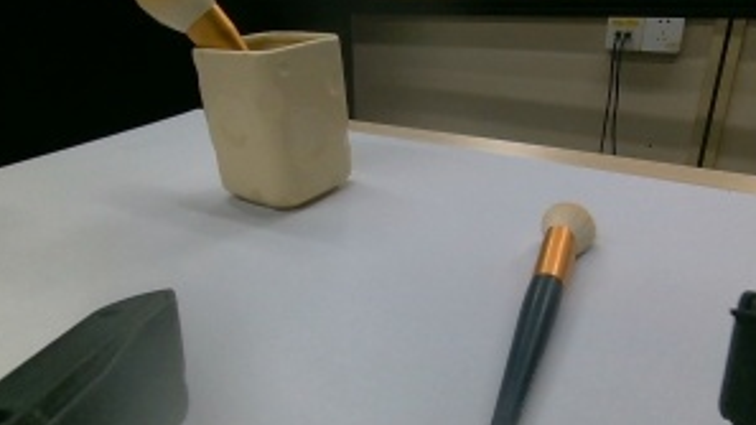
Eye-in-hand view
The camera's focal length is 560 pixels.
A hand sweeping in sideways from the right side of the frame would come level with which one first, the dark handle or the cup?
the dark handle
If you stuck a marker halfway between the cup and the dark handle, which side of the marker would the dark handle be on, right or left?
right
